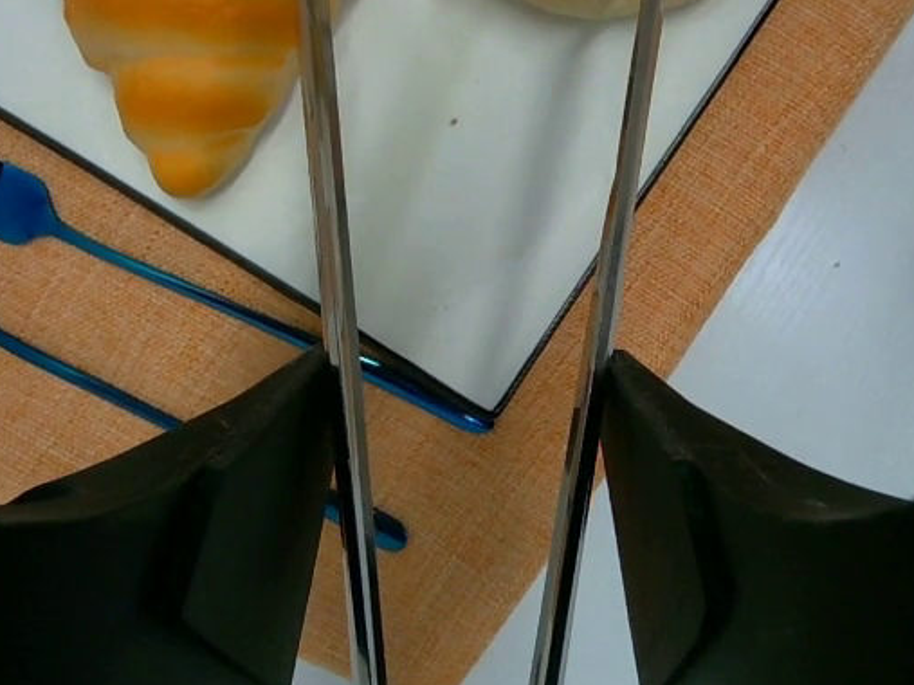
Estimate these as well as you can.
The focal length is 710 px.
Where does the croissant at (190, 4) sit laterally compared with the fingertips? Left by 7.0 cm
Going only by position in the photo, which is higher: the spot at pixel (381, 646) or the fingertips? The fingertips
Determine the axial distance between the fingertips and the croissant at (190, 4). 8.2 cm
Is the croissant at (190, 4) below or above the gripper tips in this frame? Above
